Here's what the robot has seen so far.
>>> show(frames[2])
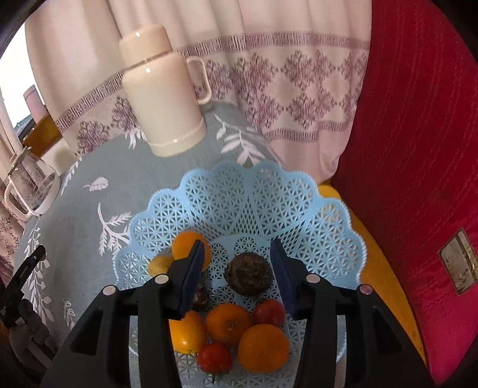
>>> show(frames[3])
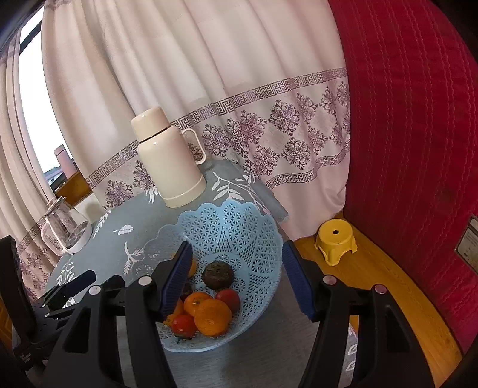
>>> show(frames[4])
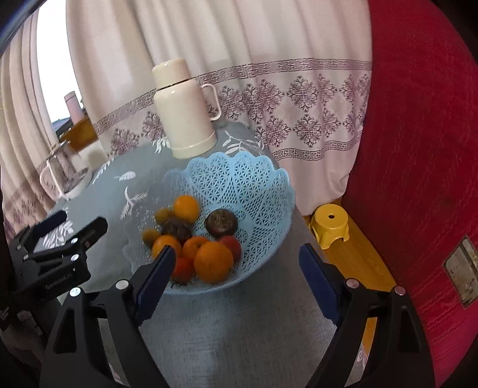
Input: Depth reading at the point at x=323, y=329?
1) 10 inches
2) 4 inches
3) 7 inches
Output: 2
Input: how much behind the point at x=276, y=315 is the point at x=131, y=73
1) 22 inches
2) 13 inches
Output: 2
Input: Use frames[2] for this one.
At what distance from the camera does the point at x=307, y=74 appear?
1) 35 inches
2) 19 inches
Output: 2
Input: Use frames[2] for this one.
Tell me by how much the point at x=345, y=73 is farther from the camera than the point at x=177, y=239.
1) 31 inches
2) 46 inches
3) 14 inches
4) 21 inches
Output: 3
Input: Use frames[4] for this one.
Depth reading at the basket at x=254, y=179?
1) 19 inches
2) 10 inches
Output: 2
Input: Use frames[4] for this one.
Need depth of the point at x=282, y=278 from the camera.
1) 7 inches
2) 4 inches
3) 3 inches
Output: 1
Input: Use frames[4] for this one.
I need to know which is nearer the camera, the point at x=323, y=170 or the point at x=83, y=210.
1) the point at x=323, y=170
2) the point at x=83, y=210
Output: 2
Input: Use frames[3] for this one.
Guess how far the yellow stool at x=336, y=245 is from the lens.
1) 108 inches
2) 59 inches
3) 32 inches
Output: 3
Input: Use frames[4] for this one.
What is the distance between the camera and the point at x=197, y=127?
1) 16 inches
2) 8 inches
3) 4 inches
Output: 1
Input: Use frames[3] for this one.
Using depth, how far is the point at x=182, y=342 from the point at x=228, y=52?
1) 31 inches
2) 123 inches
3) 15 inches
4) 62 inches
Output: 1
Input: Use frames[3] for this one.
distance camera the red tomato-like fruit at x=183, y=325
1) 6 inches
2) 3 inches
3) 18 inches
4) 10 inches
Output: 1
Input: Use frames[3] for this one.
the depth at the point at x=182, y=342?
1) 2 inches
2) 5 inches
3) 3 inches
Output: 2
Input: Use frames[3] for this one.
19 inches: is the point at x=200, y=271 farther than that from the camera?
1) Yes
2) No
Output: 2
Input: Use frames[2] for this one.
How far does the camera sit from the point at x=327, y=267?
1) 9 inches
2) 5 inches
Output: 2
